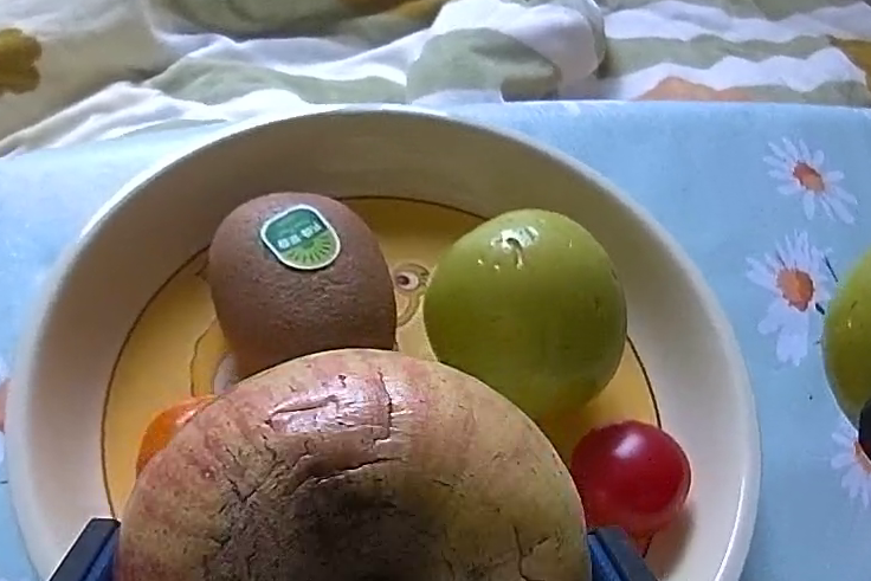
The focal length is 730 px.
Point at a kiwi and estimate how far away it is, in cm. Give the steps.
Location: (294, 266)
Edges: (211, 294), (385, 261)
Size in pixels = √((385 - 211)² + (294 - 261)²) = 177 px
Physical size ≈ 4.7 cm
Distance = focal length × physical size / size in pixels = 730 × 4.7 / 177 = 19.4 cm
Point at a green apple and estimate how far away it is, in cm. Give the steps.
Location: (524, 304)
Edges: (445, 254), (620, 359)
Size in pixels = √((620 - 445)² + (359 - 254)²) = 204 px
Physical size ≈ 5.2 cm
Distance = focal length × physical size / size in pixels = 730 × 5.2 / 204 = 18.6 cm
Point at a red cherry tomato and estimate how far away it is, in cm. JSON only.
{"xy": [630, 469], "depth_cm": 17.4}
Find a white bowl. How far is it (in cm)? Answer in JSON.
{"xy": [353, 154], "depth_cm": 23.7}
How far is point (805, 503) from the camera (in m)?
0.20
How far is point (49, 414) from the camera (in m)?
0.18
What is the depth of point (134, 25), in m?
0.56
